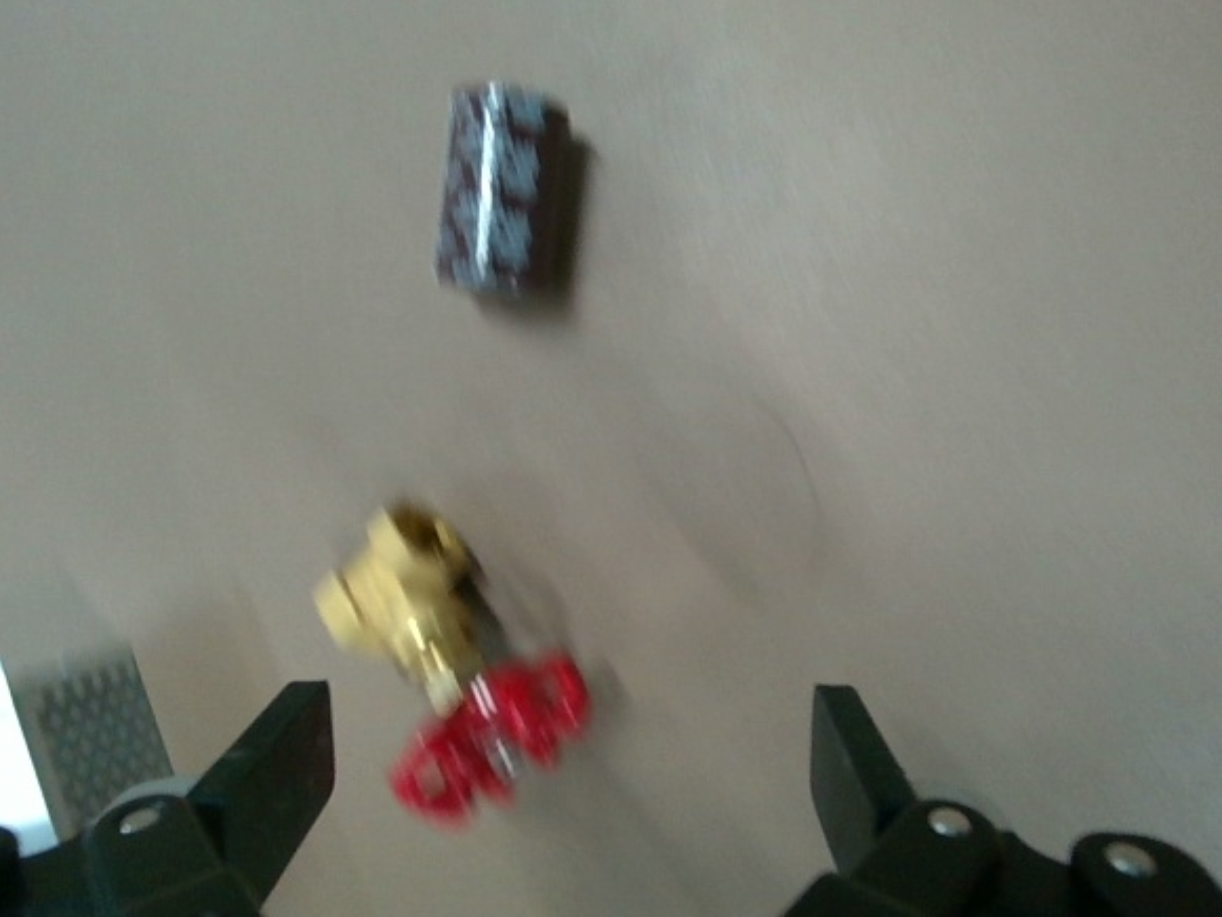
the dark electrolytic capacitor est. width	0.028 metres
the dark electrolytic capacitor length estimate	0.050 metres
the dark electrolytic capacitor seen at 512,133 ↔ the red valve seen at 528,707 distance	0.132 metres
